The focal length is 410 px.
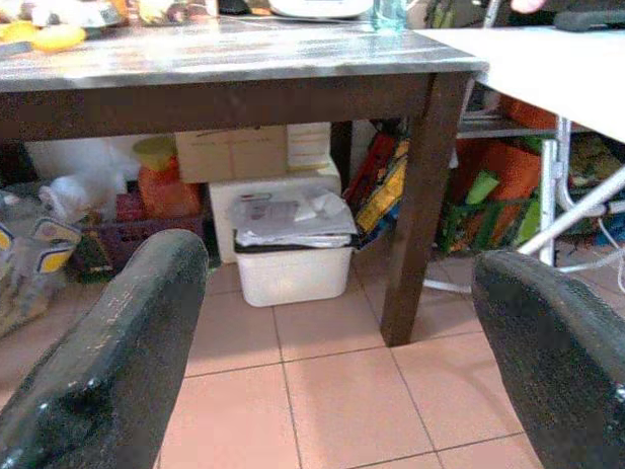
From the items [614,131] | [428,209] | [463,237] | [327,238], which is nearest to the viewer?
[614,131]

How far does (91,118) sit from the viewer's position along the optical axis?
588 mm

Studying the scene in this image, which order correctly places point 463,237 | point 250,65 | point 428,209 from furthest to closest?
point 463,237 → point 428,209 → point 250,65

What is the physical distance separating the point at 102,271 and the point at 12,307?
0.811 feet

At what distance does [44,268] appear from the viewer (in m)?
1.02

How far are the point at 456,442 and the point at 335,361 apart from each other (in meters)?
0.31

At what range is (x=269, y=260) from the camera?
1030 millimetres

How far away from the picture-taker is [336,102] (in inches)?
25.02

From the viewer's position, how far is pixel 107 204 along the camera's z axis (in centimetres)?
123.7

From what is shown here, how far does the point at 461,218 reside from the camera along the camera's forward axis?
3.916 feet

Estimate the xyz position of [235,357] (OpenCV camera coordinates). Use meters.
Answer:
(-0.189, 0.301, 1.006)

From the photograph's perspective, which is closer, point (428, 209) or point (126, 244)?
point (428, 209)

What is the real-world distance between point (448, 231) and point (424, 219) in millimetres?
453

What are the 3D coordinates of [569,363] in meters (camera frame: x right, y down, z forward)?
(0.043, 0.022, 0.068)

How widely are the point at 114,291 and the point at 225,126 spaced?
0.59 meters

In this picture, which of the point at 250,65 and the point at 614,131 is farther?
the point at 250,65

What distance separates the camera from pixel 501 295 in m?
0.09

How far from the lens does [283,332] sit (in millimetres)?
1066

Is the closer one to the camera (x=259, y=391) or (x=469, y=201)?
(x=259, y=391)

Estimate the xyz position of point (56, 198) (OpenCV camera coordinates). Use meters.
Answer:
(-0.687, -0.098, 1.093)

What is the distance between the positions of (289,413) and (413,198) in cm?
53.2

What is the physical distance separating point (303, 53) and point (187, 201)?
680 millimetres

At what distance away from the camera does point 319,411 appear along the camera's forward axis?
2.939ft
